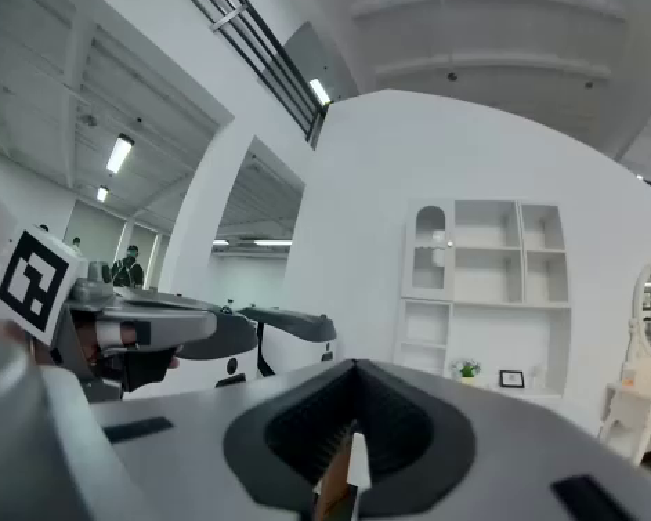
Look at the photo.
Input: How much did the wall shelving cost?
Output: The photo can't show what the shelving cost.
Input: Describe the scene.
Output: A wide-angle view from a gripper looks across a bright white room with high, beamed ceilings and a railing above. A white wall unit with open compartments and a small arched door holds a potted plant and a black picture frame. Grey and black equipment fills the foreground, with a black-and-white square marker at the left and part of a white vanity with a mirror at the right.
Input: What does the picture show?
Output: It shows a white, high-ceilinged room with a white wall shelving unit, seen past grey and black gripper equipment.
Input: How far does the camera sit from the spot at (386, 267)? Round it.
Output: ~1.5 m
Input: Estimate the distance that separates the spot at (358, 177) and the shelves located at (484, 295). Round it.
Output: ~1.4 m
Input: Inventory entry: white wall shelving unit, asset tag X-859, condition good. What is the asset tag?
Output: X-859
